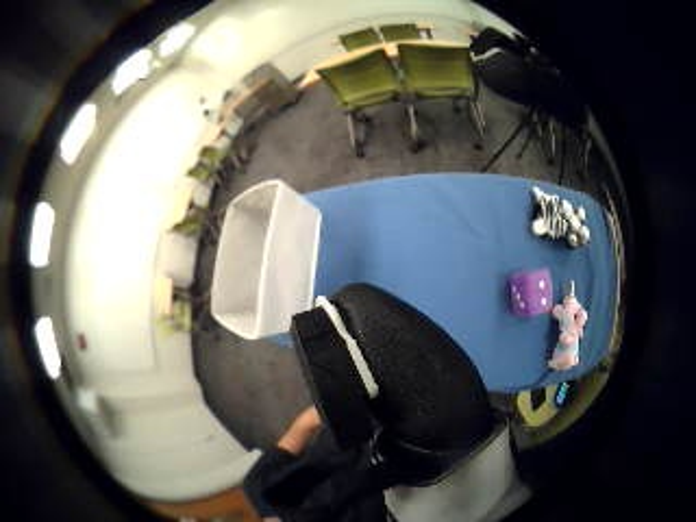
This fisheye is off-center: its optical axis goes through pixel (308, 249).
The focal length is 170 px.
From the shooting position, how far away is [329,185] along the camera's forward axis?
1.306 m

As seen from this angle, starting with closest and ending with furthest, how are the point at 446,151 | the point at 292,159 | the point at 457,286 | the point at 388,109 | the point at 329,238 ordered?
the point at 457,286 → the point at 329,238 → the point at 446,151 → the point at 388,109 → the point at 292,159

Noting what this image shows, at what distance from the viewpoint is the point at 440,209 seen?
315mm

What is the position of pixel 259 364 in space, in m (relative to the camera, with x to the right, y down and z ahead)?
(-0.459, 1.073, 1.345)

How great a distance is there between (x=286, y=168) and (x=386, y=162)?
3.292 feet

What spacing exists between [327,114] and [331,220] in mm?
1809

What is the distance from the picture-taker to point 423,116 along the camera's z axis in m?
0.978

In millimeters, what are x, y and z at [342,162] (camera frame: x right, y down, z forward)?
(277, -731, 1291)

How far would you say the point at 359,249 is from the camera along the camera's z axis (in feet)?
1.307

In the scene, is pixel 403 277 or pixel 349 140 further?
pixel 349 140

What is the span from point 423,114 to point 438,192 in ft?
4.482

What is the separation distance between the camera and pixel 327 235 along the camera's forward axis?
0.455 meters

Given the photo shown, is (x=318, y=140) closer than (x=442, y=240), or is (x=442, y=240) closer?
(x=442, y=240)

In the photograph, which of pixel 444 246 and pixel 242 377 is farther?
pixel 242 377

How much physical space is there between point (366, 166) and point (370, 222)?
100.1cm

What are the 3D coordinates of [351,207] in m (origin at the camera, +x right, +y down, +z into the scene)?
(0.112, -0.112, 0.434)

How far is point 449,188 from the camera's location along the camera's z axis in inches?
12.28

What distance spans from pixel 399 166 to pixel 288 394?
6.561 feet

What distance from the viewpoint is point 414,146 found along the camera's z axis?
940mm

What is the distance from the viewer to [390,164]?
1.067 meters

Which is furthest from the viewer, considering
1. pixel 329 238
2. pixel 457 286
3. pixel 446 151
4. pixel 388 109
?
pixel 388 109

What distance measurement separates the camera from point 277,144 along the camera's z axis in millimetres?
1866

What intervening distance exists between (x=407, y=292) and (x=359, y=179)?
1.069 metres
